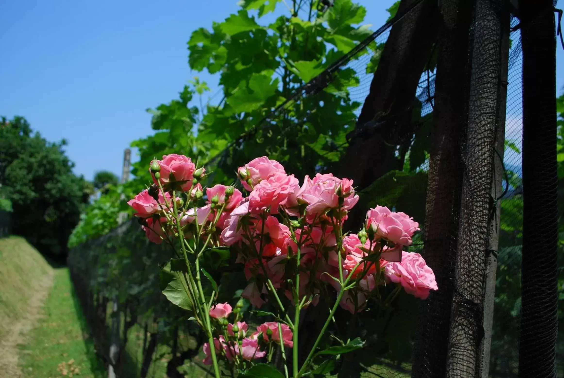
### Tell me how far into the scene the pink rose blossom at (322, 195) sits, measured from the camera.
The depth is 77.3 cm.

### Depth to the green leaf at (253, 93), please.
I'd say 141.6 cm.

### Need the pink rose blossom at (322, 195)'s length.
Probably 6.7 cm.

